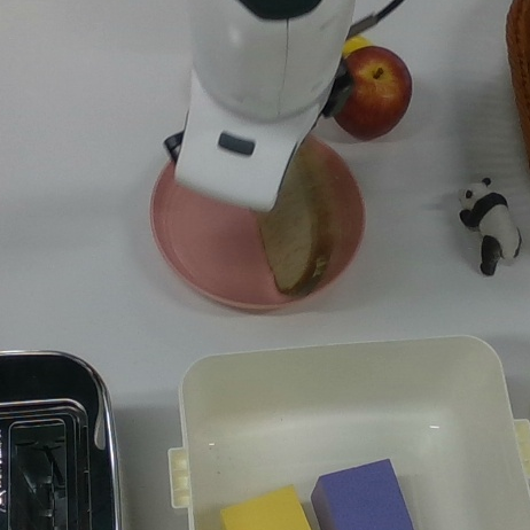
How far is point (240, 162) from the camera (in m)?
0.61
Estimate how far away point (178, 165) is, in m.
0.61
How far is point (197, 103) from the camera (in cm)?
60.3
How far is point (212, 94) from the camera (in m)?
0.59
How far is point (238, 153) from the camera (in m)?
0.61
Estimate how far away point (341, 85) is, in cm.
72.1
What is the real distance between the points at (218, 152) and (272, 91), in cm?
7.0
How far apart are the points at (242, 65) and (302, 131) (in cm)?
9.8
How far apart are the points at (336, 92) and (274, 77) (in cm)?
21.0
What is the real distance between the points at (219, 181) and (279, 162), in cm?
3.7
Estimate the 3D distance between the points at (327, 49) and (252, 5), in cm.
5.9
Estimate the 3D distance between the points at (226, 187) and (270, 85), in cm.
8.7
